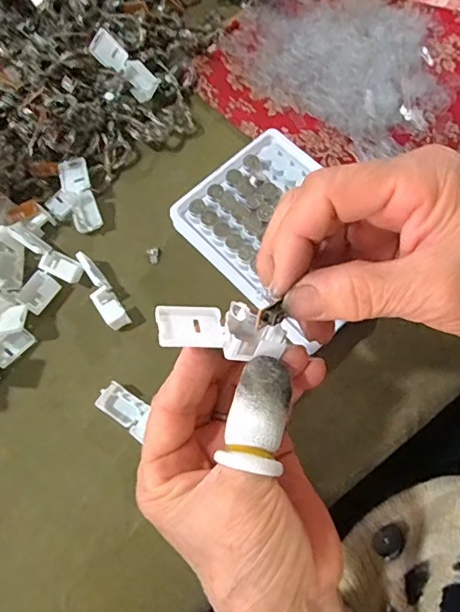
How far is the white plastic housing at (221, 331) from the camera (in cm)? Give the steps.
Endpoints: (158, 331), (284, 331)
Physical span: about 5.3 cm
Apparent span = 284 - 158 = 126 px
Focal length: about 490 px
Distance = focal length * physical span / apparent span = 490 * 5.3 / 126 = 20.6 cm
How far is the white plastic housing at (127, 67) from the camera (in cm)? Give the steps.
Endpoints: (93, 37), (153, 94)
Physical span: about 6.2 cm
Apparent span = sqrt((153 - 93)^2 + (94 - 37)^2) = 83 px
Distance = focal length * physical span / apparent span = 490 * 6.2 / 83 = 36.6 cm
